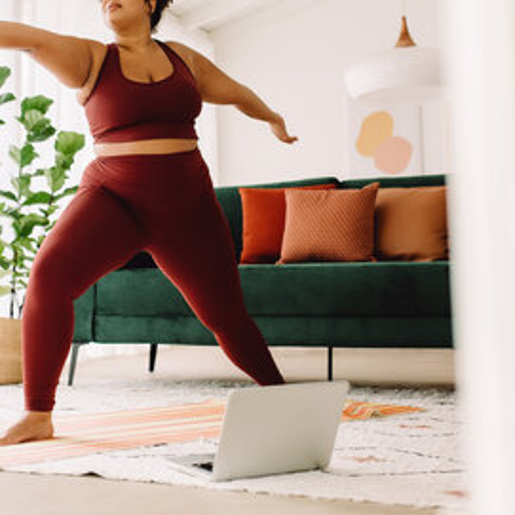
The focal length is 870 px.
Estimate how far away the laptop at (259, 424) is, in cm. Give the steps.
Edge pixels: (171, 459), (335, 445)
True size ≈ 30.3 cm
Size in pixels = sqrt((335 - 171)^2 + (459 - 445)^2) = 165 px
Distance from the camera = focal length * true size / size in pixels = 870 * 30.3 / 165 = 159.8 cm
